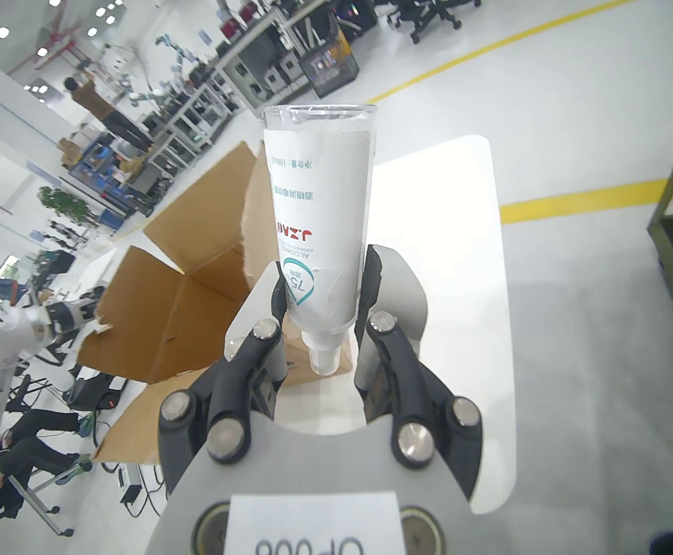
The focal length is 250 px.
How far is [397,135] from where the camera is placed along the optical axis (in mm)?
1665

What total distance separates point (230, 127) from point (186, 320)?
5185mm

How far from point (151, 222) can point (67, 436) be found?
10.077 feet

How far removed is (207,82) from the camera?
423.2 cm

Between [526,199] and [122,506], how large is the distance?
8.737 ft

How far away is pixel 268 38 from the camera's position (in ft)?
9.71

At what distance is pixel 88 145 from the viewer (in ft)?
13.94

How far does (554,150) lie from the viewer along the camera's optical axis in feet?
3.26

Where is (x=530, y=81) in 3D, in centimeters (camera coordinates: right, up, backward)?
(112.3, 102.1, -124.2)

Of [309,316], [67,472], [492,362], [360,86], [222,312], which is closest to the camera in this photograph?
[309,316]

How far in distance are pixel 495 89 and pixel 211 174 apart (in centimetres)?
174.5

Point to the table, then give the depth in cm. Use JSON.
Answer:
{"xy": [446, 262], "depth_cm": 38.7}

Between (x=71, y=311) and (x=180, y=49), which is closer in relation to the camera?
(x=71, y=311)

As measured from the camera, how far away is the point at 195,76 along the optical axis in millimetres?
4171

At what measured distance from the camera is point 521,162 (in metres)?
1.05

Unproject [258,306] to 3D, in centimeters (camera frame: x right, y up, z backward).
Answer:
(-2.6, -1.5, -9.9)

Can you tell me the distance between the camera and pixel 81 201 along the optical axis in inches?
188.88

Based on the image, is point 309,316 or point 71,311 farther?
point 71,311
